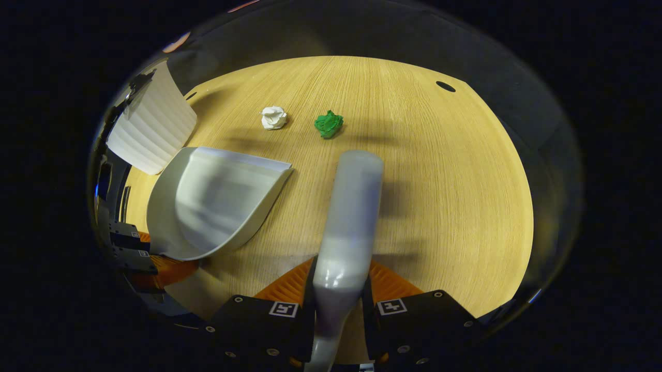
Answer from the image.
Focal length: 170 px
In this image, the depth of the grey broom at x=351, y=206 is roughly 11 centimeters.
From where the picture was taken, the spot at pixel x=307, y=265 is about 12 centimeters away.
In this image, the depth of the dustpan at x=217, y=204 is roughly 18 centimeters.
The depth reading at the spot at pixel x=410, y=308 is 6 centimeters.
